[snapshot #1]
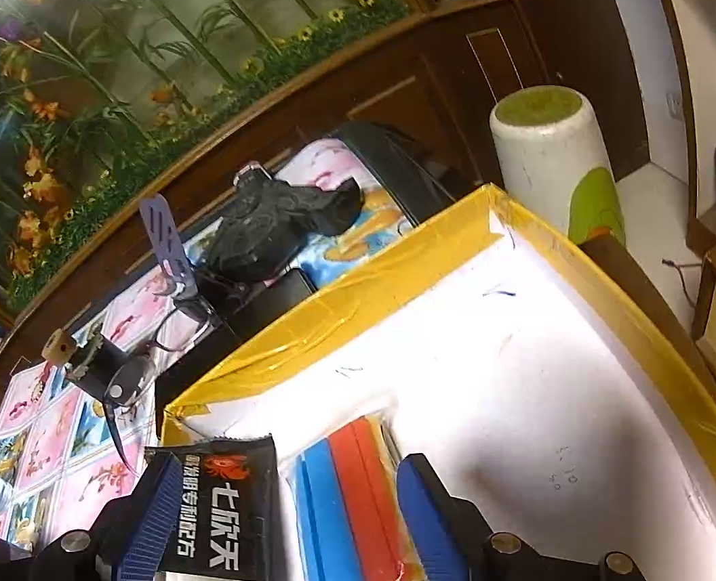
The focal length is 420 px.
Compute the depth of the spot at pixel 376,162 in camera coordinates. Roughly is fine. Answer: The photo places the spot at pixel 376,162 at a depth of 16 inches.
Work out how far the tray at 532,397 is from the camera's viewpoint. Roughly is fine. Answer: Relative to the camera, the tray at 532,397 sits at a depth of 6 inches.
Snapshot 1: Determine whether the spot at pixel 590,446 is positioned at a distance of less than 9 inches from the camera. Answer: yes
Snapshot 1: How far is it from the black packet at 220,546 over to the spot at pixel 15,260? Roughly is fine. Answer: The estimated distance from the spot at pixel 15,260 to the black packet at 220,546 is 61 inches.
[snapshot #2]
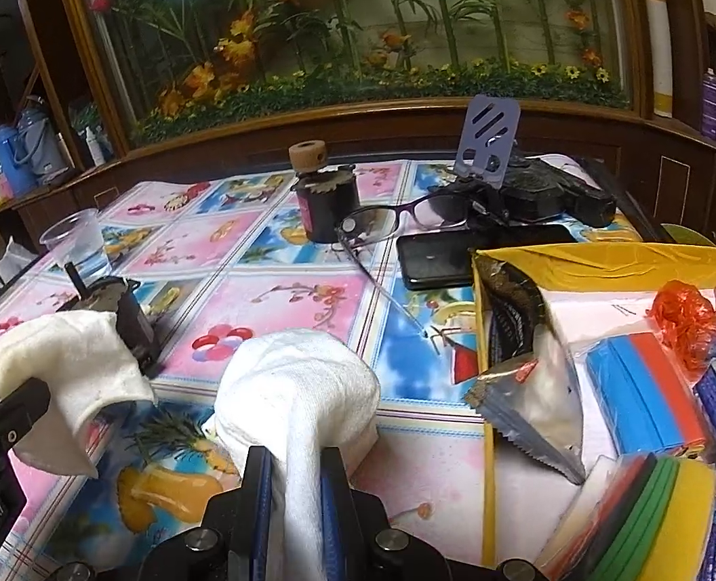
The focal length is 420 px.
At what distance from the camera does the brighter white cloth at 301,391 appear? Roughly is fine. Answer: The brighter white cloth at 301,391 appears at a camera distance of 5 inches.
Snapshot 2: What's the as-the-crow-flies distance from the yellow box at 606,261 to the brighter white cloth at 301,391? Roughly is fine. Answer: A straight line from the yellow box at 606,261 to the brighter white cloth at 301,391 would be 9 inches long.
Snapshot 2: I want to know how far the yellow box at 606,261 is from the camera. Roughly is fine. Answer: The distance between the lens and the yellow box at 606,261 is 10 inches.
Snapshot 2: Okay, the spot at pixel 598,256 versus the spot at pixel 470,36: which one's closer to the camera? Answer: Out of the spot at pixel 598,256 and the spot at pixel 470,36, closest to the camera is the spot at pixel 598,256.
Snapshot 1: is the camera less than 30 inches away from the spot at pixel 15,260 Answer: no
